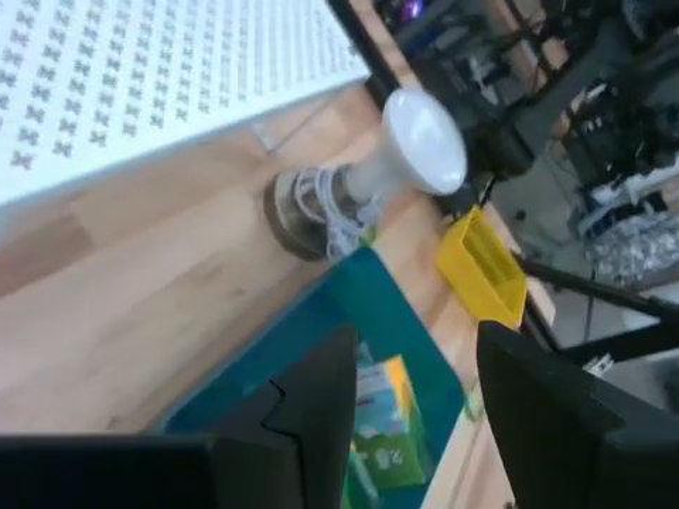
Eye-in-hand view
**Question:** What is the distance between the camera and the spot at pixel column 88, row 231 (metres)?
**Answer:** Estimated at 0.331 m.

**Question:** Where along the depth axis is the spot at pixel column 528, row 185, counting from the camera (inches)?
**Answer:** Depth: 131.1 in.

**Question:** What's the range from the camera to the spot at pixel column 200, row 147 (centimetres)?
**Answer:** Around 42.6 cm.

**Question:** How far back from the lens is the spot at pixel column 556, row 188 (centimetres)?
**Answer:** About 347.4 cm from the camera.

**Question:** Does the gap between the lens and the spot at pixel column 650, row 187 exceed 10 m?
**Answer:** no

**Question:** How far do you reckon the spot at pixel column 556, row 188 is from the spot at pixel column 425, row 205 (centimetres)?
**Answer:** Somewhere around 324.7 cm.

